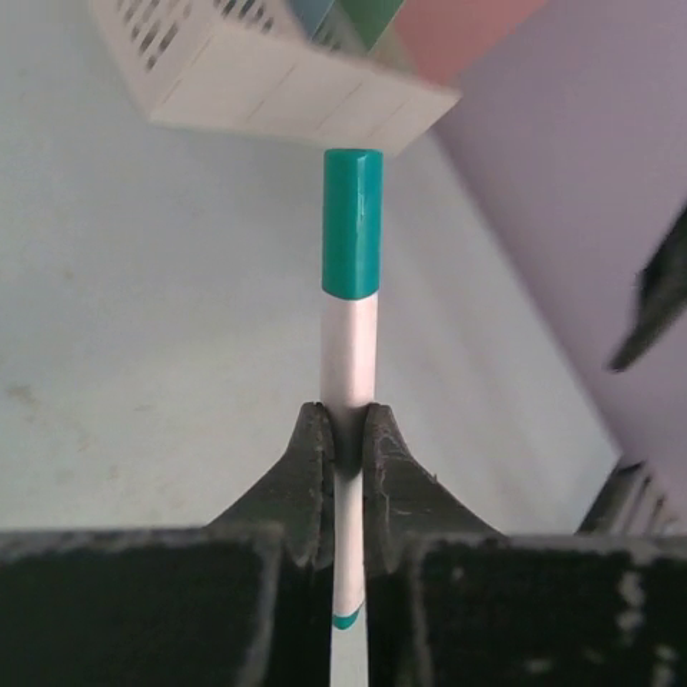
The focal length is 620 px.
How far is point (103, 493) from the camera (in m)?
0.27
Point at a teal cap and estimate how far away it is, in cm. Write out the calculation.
Location: (349, 165)
Edges: (351, 299), (353, 151)
Apparent size = √((353 - 351)² + (299 - 151)²) = 148 px
True size ≈ 3.0 cm
Distance = focal length · true size / apparent size = 620 · 3.0 / 148 = 12.6 cm
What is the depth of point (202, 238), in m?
0.39
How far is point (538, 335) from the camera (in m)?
0.71
